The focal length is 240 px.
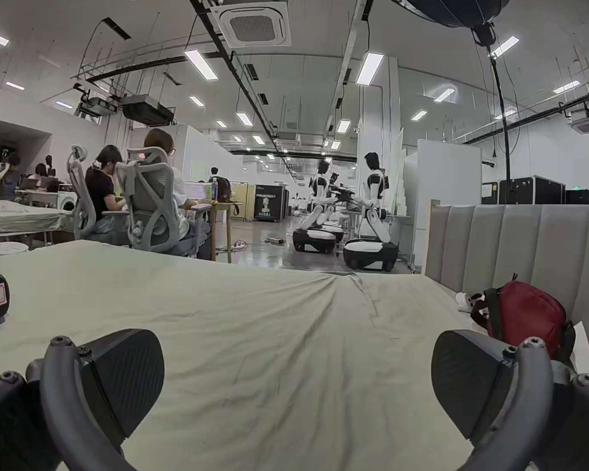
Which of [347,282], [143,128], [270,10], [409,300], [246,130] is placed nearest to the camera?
[409,300]

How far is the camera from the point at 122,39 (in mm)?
3832

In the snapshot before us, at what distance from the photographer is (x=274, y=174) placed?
7.808 meters

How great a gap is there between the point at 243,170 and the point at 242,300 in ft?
25.215

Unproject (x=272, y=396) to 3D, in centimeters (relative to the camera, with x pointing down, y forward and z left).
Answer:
(26.1, 33.7, 3.7)

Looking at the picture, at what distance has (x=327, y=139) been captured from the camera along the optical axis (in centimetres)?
753.7

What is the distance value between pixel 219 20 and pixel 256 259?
11.460 feet

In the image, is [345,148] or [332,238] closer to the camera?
[332,238]

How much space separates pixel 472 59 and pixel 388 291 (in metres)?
7.006

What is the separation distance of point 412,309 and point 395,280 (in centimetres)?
33.2

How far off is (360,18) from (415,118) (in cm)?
388.8

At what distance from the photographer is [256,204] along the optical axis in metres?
7.518

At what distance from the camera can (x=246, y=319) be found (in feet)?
1.986

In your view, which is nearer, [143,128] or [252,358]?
[252,358]

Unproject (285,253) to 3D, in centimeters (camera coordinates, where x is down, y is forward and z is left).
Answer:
(29.4, 382.3, 13.8)

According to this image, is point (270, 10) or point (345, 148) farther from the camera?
point (345, 148)

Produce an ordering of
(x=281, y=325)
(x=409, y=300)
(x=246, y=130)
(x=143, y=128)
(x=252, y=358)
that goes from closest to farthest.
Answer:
(x=252, y=358) → (x=281, y=325) → (x=409, y=300) → (x=143, y=128) → (x=246, y=130)

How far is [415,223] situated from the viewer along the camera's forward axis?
116.75 inches

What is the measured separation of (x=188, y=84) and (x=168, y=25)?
2571 millimetres

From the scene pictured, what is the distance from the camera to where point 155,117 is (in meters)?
5.936

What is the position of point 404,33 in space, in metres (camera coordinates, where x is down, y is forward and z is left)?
(-4.613, 3.858, -2.549)

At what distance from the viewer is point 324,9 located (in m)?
3.462

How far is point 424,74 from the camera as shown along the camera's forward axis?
539.0cm
